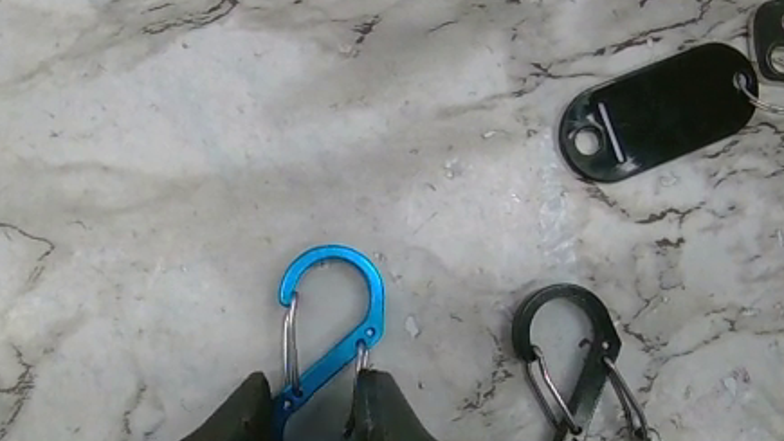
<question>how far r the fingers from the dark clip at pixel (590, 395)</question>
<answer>6.1 cm</answer>
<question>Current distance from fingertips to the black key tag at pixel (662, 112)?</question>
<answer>10.0 cm</answer>
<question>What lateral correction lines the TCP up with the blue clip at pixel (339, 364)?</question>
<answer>right by 0.5 cm</answer>
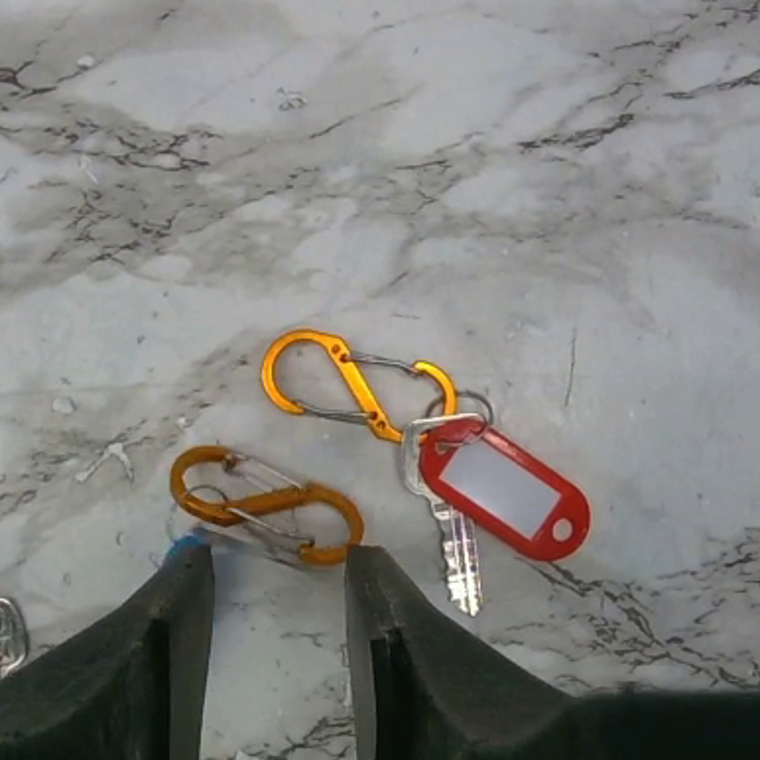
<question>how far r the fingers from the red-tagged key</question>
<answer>7.5 cm</answer>
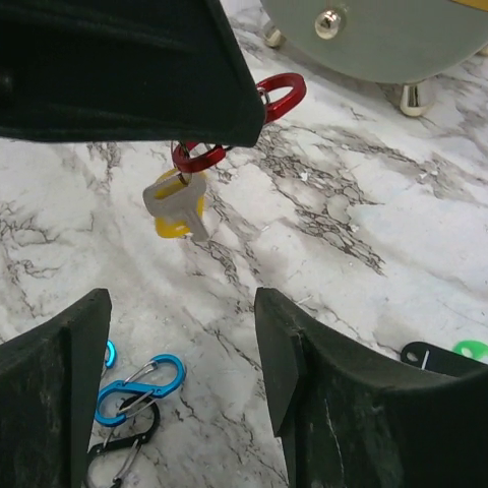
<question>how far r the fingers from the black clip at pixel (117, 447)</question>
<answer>9.9 cm</answer>
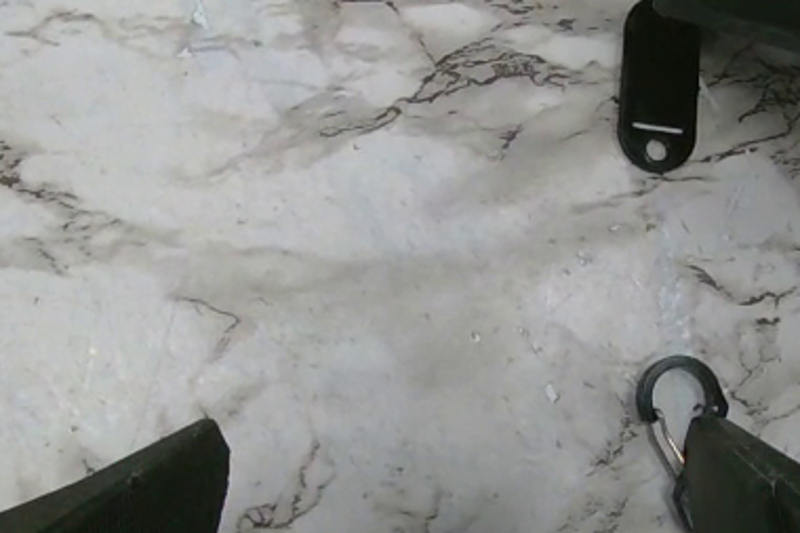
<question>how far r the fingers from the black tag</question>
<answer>12.2 cm</answer>
